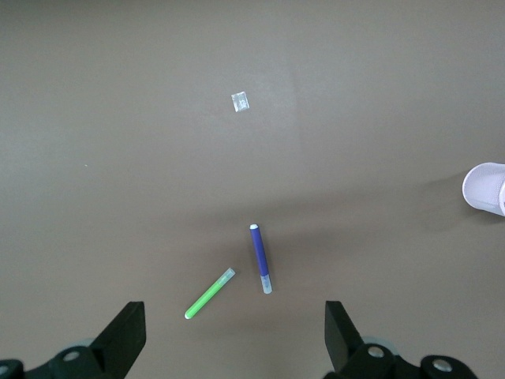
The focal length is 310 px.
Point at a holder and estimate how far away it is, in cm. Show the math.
Position in the image: (488, 187)
Edges: (483, 163), (483, 210)
Apparent size = 210 − 163 = 47 px
Actual size ≈ 7.8 cm
Distance = focal length × actual size / apparent size = 310 × 7.8 / 47 = 51.4 cm
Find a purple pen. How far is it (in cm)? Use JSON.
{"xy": [259, 257], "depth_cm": 55.6}
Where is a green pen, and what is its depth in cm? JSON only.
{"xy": [210, 293], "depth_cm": 57.2}
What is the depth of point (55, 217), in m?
0.576
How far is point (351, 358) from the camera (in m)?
0.106
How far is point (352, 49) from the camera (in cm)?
49.6
